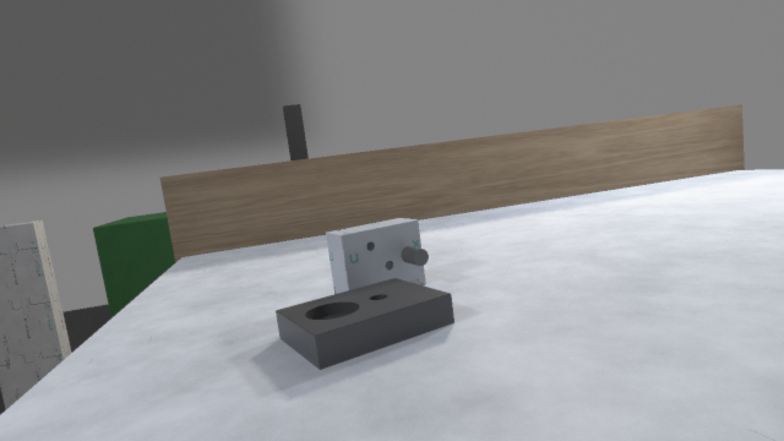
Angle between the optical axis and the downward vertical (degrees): 83
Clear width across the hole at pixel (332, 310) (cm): 3.9
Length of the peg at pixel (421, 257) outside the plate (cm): 2.3
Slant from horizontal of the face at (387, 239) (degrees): 90
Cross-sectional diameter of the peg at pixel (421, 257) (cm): 1.6
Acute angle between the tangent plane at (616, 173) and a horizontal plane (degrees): 90
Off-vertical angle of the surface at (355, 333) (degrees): 0
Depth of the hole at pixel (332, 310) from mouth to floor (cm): 0.9
